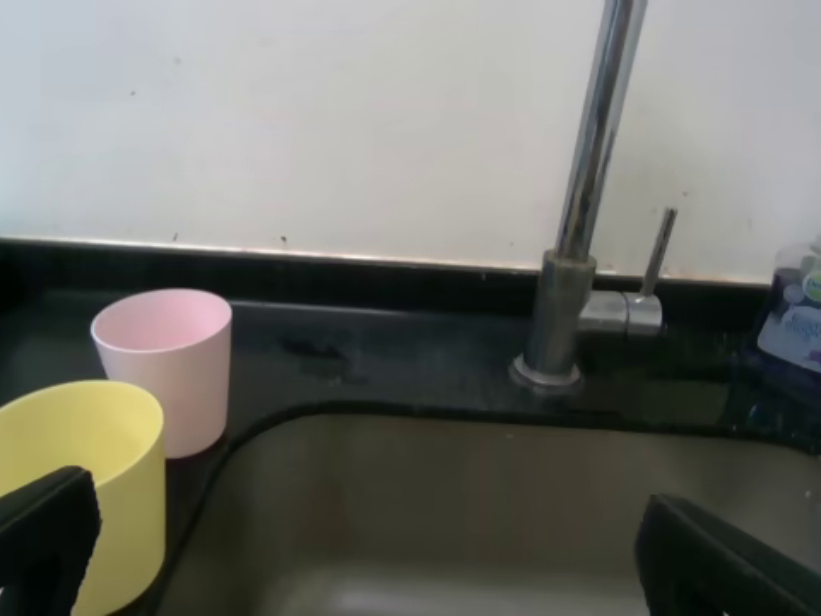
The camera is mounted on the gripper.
- Packing a shelf left to right in the order shown in the photo, does the faucet go in before or after the pink cup at (161, 332)?
- after
- Is the pink cup at (161, 332) closer to the image's left edge than to its right edge?
- yes
- Sliding the yellow cup at (86, 425) toward the faucet? Push it right or left, as the camera sees it?
- right
- A robot must accept the correct claim about distance to the camera. Which does it accept: the yellow cup at (86, 425) is nearer or the faucet is nearer?
- the yellow cup is nearer
- Which word, left or right, makes 'the yellow cup at (86, 425) is not to the ___ of the gripper' false from the camera's view?
- left
- Which would a lidar pulse from the camera bounce back from later: the faucet or the yellow cup at (86, 425)?
- the faucet
